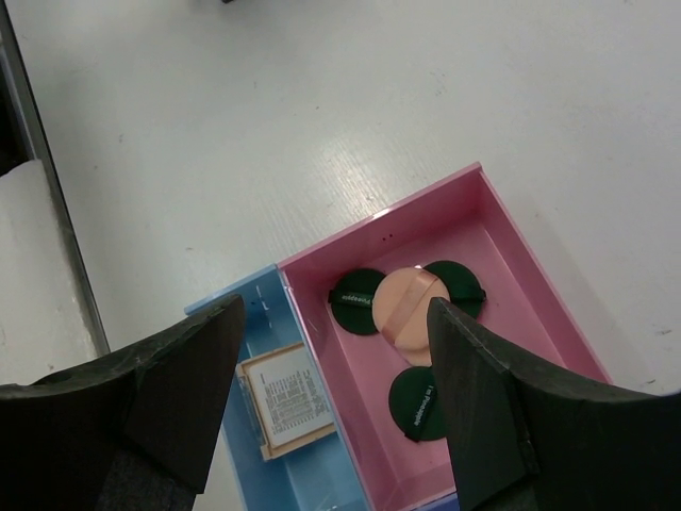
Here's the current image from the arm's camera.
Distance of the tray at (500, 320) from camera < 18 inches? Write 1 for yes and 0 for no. 1
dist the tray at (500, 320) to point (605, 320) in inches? Best guess: 2.8 inches.
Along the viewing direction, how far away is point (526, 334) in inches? Looks like 11.7 inches.
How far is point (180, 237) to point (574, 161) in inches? 13.7 inches
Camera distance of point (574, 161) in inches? About 12.9 inches.
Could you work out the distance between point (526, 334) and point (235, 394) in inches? 8.3 inches
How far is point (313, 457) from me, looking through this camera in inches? It's about 12.3 inches away.
